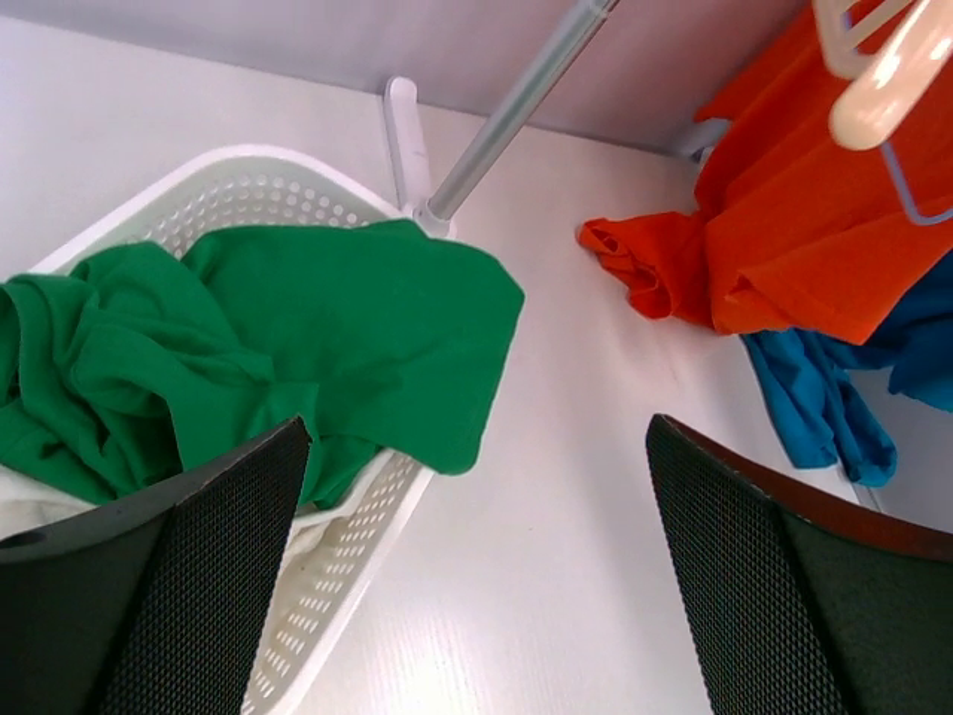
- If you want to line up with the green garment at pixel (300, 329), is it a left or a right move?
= left
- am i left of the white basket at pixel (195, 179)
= no
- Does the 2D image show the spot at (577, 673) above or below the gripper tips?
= below
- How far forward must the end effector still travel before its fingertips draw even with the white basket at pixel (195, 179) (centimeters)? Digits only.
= 25
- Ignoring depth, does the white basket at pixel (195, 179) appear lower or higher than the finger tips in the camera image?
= higher
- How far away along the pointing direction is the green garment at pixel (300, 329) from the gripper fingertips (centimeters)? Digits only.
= 15
